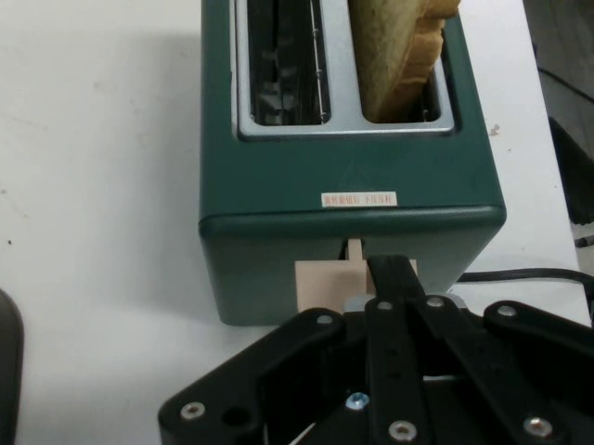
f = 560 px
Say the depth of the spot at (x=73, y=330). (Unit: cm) 35.2 cm.
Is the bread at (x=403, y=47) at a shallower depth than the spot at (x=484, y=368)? Nope
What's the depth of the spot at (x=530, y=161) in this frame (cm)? 41.9 cm, roughly.
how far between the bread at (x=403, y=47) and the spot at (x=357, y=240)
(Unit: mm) Approximately 88 mm.
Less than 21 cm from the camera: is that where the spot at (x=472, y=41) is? Nope
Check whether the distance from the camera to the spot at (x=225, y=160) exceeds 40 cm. Nope
